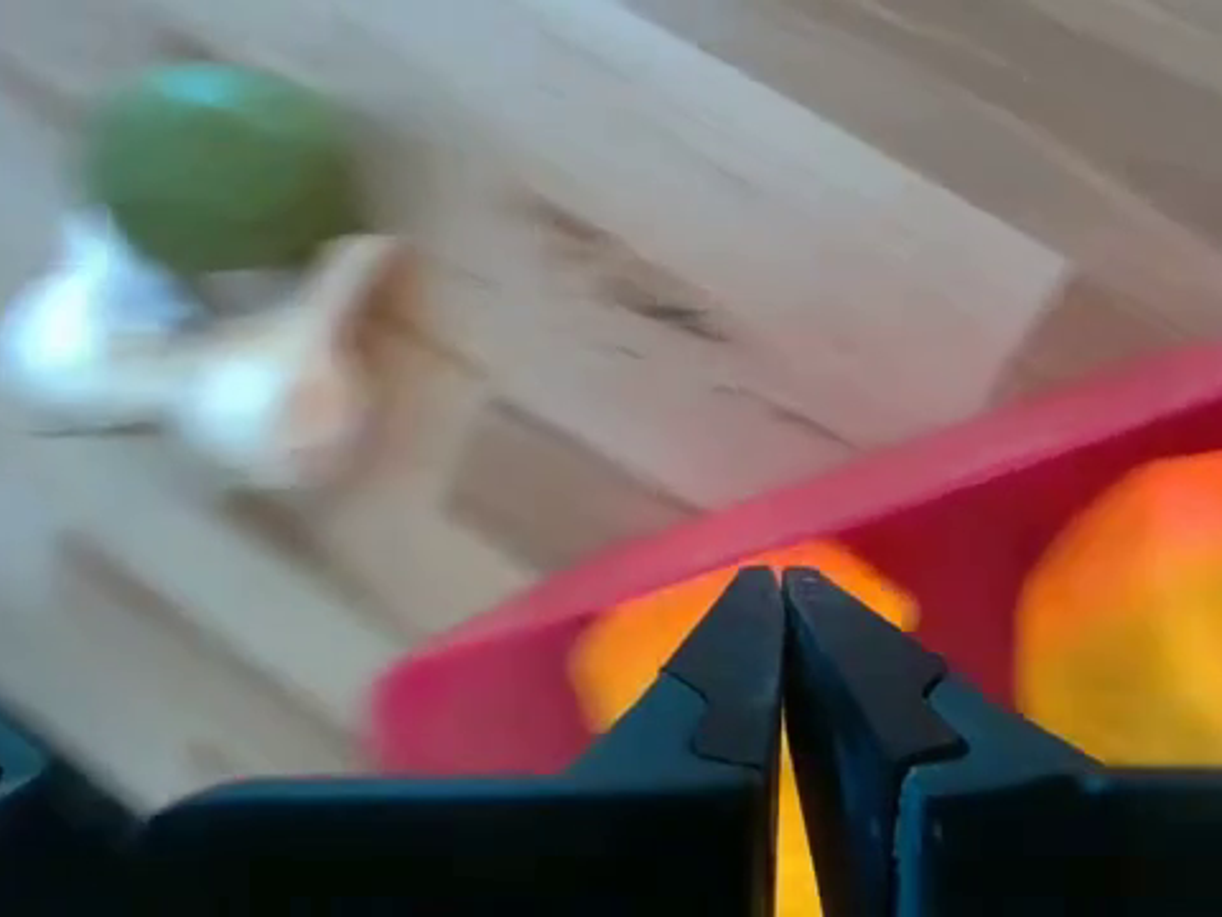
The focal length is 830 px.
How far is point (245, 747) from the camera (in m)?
0.273
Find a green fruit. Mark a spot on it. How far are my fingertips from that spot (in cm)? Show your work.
Where the fingertips would meet: pixel (793, 599), depth ~ 10.9 cm
Green fruit: pixel (220, 166), depth ~ 17.4 cm
Ahead = object depth - fingertip depth = 17.4 - 10.9 = 6.5 cm
Right of the fingertips ~ -11.6 cm
Down from the fingertips ~ -8.1 cm
Distance = sqrt(ahead**2 + right**2 + down**2) = sqrt(6.5**2 + (-11.6)**2 + (-8.1)**2) = 15.6 cm
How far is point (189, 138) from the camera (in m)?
0.172
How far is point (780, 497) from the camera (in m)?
0.189
